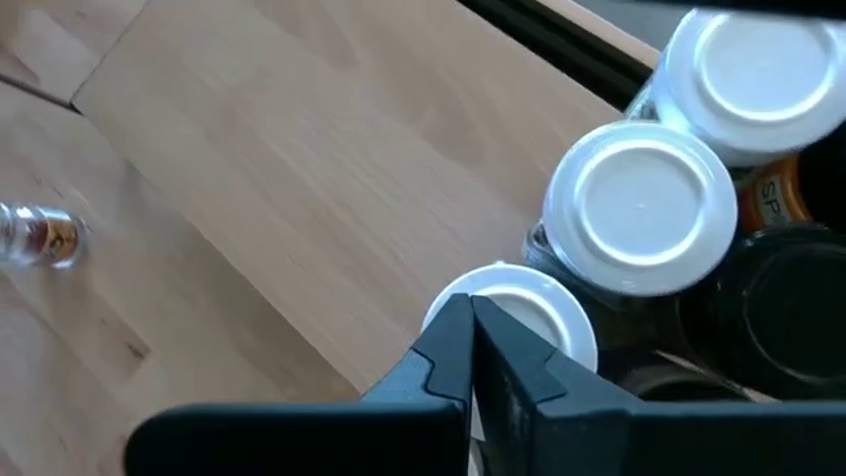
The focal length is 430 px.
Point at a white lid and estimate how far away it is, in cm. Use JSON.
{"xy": [641, 202], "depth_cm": 10.6}
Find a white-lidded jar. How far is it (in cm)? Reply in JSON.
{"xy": [747, 86], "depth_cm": 10.4}
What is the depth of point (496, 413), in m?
0.08
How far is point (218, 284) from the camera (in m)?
0.29
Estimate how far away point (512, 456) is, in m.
0.07
